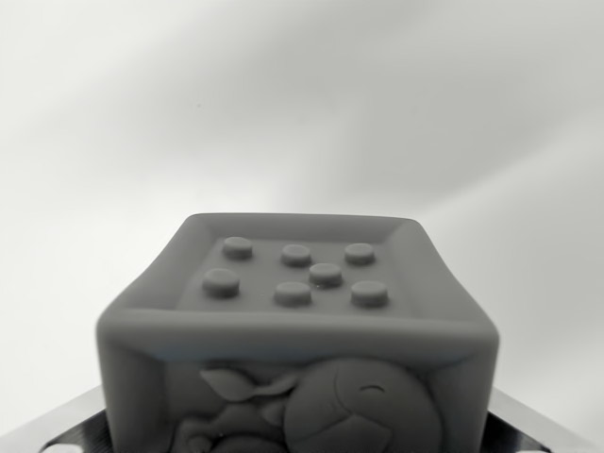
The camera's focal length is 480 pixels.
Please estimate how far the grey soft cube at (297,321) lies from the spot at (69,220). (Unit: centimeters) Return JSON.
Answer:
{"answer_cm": 18}
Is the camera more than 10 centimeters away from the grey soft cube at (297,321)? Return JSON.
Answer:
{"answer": false}
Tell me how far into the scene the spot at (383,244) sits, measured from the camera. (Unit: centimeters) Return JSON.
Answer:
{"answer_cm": 10}
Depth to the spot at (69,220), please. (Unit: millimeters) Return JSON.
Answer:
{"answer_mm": 211}
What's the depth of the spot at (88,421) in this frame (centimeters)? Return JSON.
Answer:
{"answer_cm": 8}
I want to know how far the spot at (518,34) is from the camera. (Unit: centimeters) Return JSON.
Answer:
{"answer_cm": 19}
